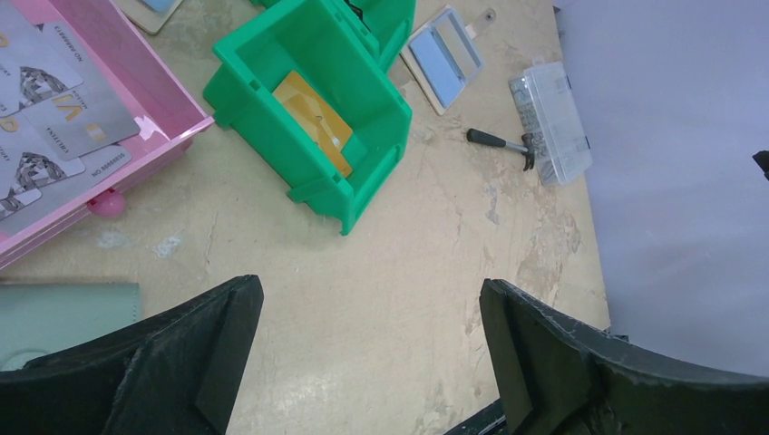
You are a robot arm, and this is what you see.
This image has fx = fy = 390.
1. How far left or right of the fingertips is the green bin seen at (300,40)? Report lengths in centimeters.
About 7.6 centimetres to the left.
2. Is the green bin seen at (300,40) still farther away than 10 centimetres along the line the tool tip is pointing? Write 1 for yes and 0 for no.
1
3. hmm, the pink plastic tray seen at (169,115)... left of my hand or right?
Looks like left.
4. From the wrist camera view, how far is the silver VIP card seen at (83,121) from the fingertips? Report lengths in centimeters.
25.3 centimetres in a straight line.
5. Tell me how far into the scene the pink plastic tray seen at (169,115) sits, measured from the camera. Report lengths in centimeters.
Around 27.9 centimetres.
